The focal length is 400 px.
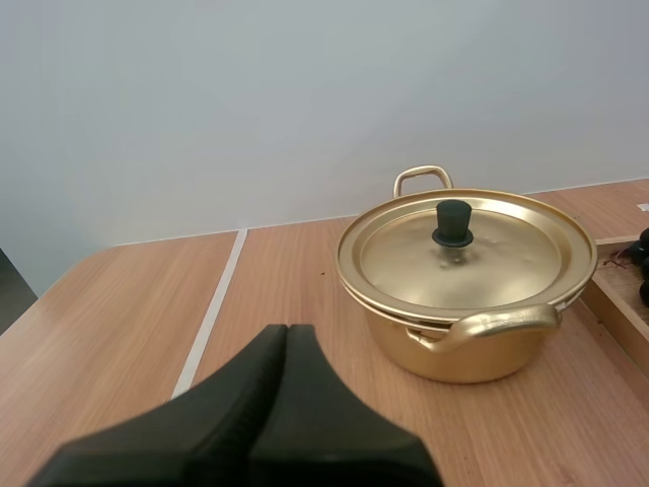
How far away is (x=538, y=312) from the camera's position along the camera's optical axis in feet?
0.595

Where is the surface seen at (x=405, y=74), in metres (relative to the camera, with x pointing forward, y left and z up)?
(0.410, -0.076, 0.175)

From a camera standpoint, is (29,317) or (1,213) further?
(1,213)

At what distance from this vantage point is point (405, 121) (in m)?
0.435

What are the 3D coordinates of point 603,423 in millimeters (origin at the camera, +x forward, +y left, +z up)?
(225, -157, -105)

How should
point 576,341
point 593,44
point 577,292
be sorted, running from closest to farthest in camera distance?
point 577,292
point 576,341
point 593,44

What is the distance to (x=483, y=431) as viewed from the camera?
0.233 m

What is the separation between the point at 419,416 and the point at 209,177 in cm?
35.6

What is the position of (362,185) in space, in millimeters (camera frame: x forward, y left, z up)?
(476, -37, 69)

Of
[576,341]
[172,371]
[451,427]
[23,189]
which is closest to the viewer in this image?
[451,427]

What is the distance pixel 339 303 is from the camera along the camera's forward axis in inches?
13.91

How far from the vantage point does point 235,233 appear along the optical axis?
1.647 ft

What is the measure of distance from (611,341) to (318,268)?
252mm

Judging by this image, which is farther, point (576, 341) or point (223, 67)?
point (223, 67)

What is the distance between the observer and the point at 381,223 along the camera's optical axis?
32.7cm

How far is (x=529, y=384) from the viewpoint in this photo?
0.255 metres

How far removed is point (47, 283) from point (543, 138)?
681 mm

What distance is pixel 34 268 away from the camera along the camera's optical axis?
1.792ft

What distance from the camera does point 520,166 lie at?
460 millimetres

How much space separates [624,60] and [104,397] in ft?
1.871

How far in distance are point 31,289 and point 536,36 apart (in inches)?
28.30

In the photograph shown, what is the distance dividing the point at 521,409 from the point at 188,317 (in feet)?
0.933

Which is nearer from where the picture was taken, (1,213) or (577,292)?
(577,292)
